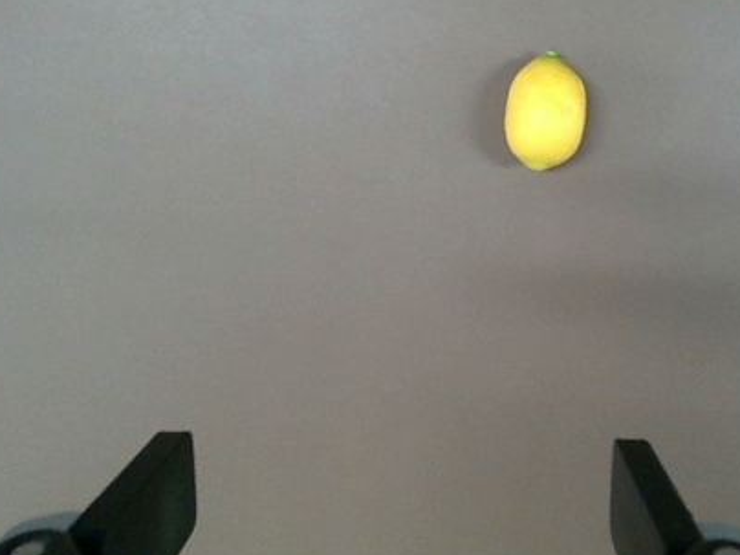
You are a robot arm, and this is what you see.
**Question:** Quick check: width of the lemon at 546,92? Reply in plain English.
**Answer:** A grasp on the lemon at 546,92 requires a jaw opening of about 6.0 cm.

**Question:** How far back from the lens is the lemon at 546,92? Reply in plain English.
**Answer:** The depth of the lemon at 546,92 is 53.5 cm.

**Question:** Whats the length of the lemon at 546,92
Reply in plain English.
**Answer:** The estimate for the length of the lemon at 546,92 is 8.9 cm.

